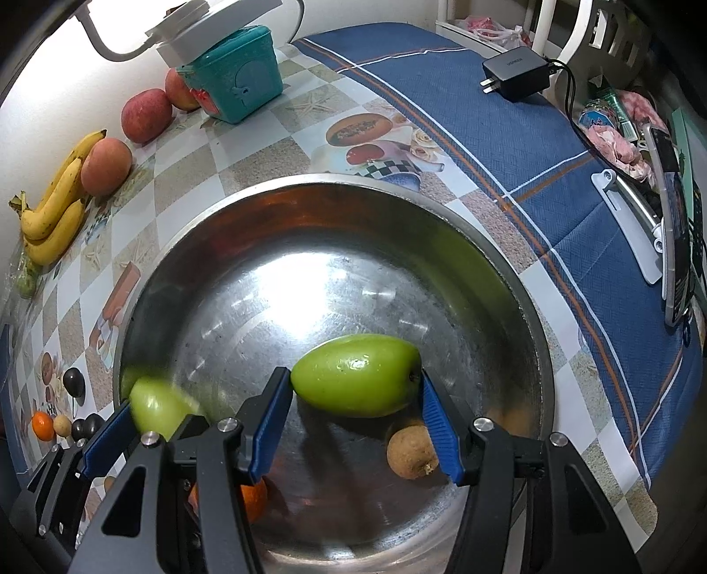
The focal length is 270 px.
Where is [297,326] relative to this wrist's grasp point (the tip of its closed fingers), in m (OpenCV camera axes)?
(-0.031, -0.024, 0.016)

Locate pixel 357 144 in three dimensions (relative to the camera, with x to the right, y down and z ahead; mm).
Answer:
(4, -117, 174)

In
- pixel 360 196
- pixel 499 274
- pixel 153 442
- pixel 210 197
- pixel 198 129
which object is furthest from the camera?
pixel 198 129

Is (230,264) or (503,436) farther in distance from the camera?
(230,264)

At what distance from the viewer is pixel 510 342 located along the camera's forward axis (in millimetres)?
109

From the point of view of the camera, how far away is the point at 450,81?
19.6cm

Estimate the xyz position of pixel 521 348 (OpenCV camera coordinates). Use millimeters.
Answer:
(76, 20, 104)

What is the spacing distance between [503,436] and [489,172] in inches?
6.77

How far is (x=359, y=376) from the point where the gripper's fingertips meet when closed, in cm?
3.3

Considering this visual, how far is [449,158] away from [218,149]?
19.6 centimetres

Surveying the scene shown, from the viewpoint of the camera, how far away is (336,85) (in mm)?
203

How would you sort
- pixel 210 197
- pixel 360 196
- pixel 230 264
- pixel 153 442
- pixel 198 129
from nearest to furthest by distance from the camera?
pixel 153 442
pixel 360 196
pixel 230 264
pixel 210 197
pixel 198 129

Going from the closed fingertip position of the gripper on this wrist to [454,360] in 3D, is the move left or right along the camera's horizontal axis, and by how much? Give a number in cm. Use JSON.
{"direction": "right", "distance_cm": 5.1}

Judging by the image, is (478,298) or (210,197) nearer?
(478,298)

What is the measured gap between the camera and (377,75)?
205mm

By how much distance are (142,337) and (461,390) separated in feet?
0.606

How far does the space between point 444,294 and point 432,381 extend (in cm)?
5.0

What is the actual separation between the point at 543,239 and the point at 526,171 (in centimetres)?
6.3

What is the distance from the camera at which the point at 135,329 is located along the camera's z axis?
12.5 centimetres

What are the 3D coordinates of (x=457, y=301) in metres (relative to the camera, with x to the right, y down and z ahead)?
(0.054, -0.001, 0.130)

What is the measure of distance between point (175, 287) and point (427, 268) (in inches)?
5.75

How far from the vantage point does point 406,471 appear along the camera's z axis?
100 millimetres

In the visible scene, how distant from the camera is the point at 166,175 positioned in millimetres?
195

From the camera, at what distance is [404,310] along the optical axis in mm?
140

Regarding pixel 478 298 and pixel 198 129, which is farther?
pixel 198 129

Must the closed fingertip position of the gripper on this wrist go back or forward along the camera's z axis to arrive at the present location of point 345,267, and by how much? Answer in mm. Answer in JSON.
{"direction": "forward", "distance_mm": 20}

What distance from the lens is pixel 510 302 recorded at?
0.348 feet
